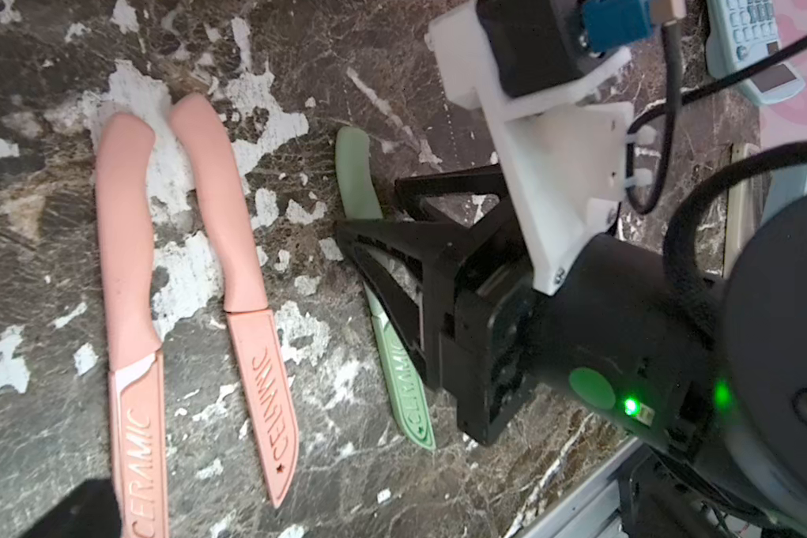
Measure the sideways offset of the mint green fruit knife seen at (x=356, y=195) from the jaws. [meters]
0.008m left

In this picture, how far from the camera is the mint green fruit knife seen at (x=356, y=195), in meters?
0.260m

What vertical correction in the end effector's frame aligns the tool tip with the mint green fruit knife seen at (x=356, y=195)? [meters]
0.024m down

